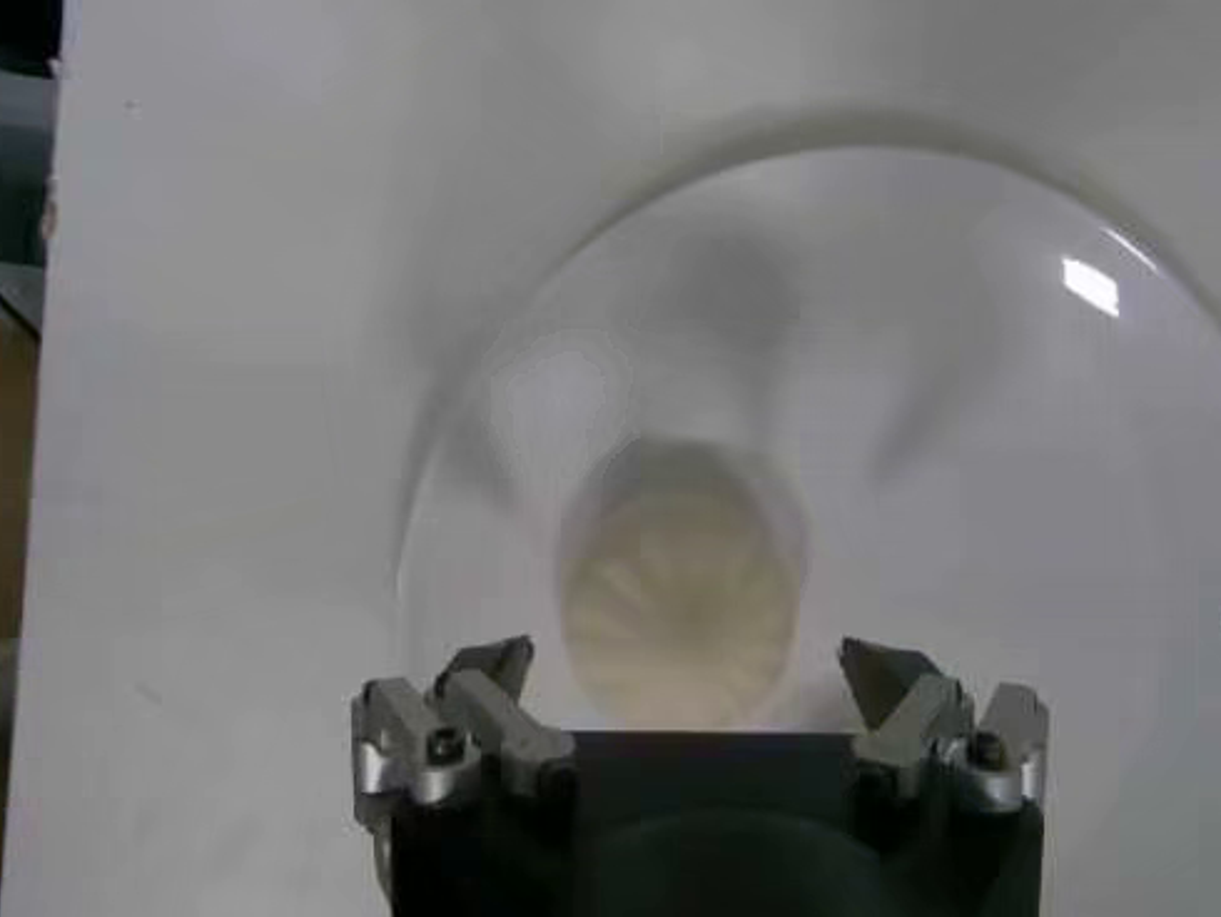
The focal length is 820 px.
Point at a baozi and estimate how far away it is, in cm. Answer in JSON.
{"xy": [684, 591], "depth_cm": 28.8}
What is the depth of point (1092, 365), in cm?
28.8
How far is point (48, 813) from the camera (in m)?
0.280
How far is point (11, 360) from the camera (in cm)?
85.6
